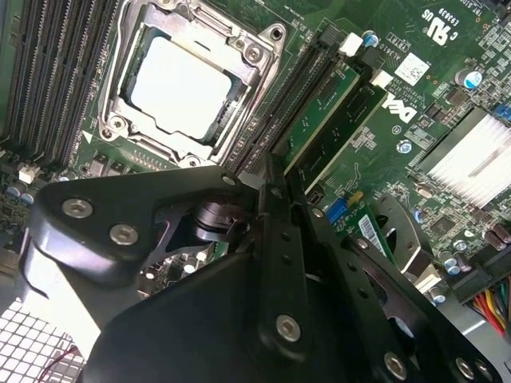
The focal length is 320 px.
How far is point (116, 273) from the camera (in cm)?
6.9
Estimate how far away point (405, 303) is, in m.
0.100
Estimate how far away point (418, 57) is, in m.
0.154
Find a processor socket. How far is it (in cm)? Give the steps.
Position in the image: (192, 84)
Edge pixels: (111, 61), (261, 103)
Apparent size = sqrt((261 - 111)^2 + (103 - 61)^2) = 156 px
True size: about 7.8 cm
Distance from the camera = focal length * true size / apparent size = 320 * 7.8 / 156 = 16.0 cm
